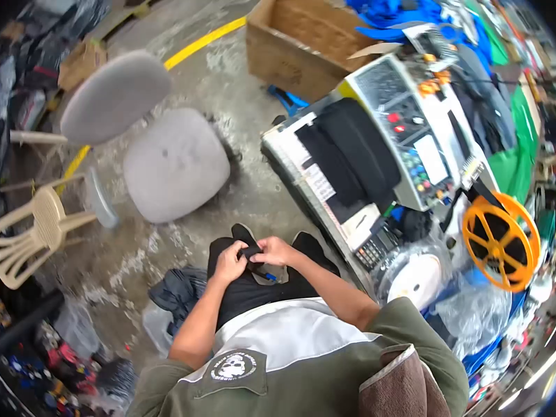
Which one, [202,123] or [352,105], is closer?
[352,105]

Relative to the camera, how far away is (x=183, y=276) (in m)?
0.967

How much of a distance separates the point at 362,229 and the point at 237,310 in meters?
0.437

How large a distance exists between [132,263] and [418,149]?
2165mm

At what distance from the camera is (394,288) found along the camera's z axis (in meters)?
0.566

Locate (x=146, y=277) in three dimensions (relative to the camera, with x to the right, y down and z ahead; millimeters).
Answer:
(-962, 505, 1298)

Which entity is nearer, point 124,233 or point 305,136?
point 305,136

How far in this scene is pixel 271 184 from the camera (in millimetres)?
1267

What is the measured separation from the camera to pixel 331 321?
33.1 cm

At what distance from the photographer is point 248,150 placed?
1.230m

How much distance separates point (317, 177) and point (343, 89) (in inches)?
9.91

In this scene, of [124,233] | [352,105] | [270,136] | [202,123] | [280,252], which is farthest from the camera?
[124,233]

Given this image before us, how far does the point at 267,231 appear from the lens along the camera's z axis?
1.322 m

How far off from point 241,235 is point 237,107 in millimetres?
776

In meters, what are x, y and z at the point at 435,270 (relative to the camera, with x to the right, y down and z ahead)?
(0.548, 0.208, 0.568)

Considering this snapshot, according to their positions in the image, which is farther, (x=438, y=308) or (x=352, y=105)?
(x=438, y=308)

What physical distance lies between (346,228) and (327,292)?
202mm

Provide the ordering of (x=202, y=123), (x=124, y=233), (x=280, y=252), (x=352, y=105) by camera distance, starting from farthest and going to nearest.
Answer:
(x=124, y=233) → (x=202, y=123) → (x=280, y=252) → (x=352, y=105)

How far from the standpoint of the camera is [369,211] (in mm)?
605

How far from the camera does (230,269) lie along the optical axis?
581mm

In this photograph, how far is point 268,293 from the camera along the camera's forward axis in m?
0.621

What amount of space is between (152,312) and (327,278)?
927 mm

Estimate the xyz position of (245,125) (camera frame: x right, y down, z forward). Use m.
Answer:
(-0.193, -0.499, 1.203)
